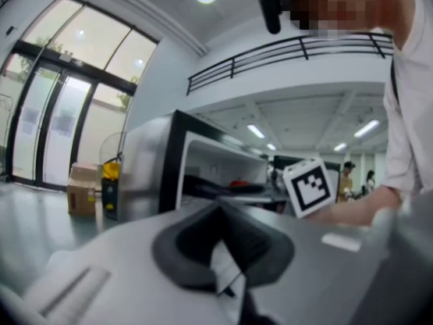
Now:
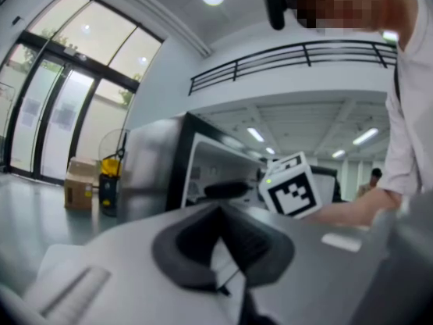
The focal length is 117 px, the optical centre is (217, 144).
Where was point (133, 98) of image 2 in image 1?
[131, 100]
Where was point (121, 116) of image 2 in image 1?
[120, 120]
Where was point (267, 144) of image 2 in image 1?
[267, 141]
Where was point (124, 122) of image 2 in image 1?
[123, 125]
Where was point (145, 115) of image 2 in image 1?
[144, 117]
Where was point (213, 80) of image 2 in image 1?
[210, 78]
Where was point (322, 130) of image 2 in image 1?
[323, 123]
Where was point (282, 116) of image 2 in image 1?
[281, 111]
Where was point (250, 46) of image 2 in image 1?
[246, 42]
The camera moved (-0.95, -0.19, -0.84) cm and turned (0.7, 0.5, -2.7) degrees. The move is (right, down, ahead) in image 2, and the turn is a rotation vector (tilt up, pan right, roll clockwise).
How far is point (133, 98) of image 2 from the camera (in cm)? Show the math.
Same point in image 1: (131, 100)
Lens distortion: too large to triangulate
Depth ≈ 240.6 cm
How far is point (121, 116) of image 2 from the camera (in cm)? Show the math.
Same point in image 1: (120, 120)
Lens distortion: too large to triangulate
Depth ≈ 224.1 cm
